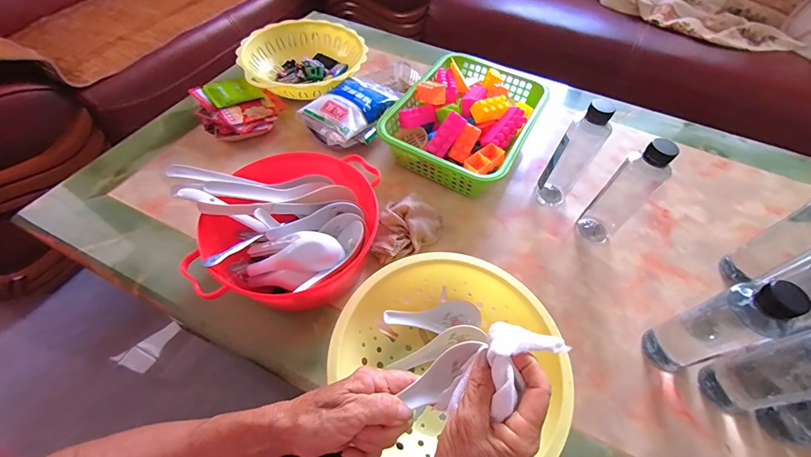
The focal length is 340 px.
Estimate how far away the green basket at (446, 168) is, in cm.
61.5
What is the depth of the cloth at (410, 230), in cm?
50.6
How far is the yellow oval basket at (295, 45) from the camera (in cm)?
71.2
